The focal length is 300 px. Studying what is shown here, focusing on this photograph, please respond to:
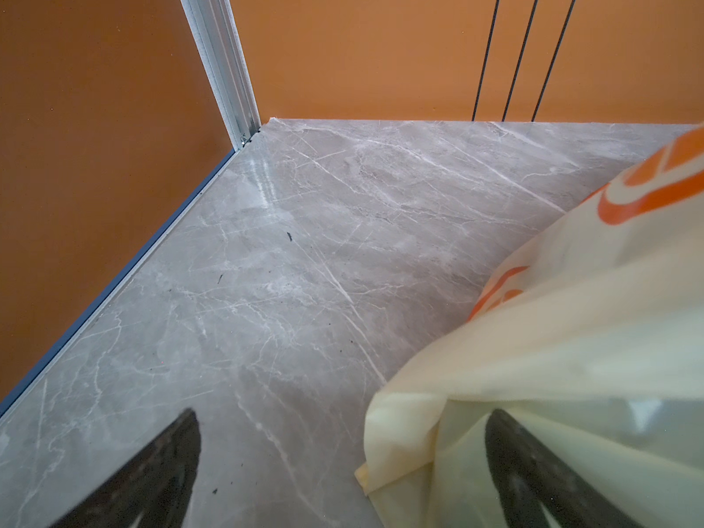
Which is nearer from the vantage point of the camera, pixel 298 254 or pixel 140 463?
pixel 140 463

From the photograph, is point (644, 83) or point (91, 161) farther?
point (644, 83)

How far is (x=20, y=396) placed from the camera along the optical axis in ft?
0.599

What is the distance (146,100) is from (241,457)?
33.1cm

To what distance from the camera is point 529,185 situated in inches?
11.42

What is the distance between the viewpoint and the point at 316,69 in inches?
15.93

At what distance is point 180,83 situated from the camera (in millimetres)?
335

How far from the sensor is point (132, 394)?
17.9 centimetres

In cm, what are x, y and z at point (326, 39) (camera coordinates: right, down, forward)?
(-3.3, -27.2, 37.8)

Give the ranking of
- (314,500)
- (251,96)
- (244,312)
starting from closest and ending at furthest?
1. (314,500)
2. (244,312)
3. (251,96)

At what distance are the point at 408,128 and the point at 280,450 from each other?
1.205 ft

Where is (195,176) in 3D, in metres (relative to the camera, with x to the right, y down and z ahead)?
(-0.198, -0.103, 0.367)

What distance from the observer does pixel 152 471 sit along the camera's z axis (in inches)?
2.76

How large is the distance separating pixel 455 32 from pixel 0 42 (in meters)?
0.406

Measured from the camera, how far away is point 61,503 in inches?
5.70

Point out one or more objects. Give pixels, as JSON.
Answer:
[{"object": "bag", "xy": [572, 365]}]

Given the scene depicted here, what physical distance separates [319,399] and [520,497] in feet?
0.364

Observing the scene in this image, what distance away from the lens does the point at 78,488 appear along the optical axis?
14.9cm
